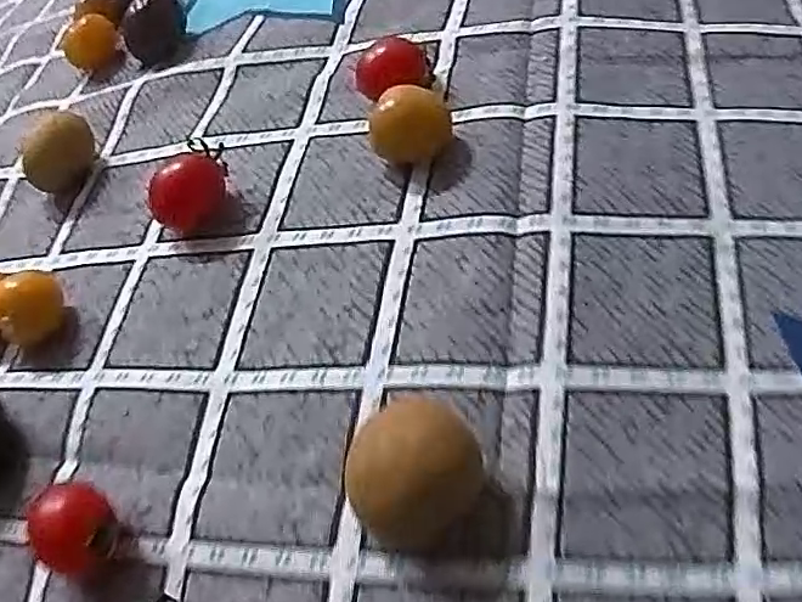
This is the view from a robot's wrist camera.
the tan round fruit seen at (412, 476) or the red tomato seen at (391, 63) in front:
the tan round fruit
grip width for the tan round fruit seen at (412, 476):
1.0 in
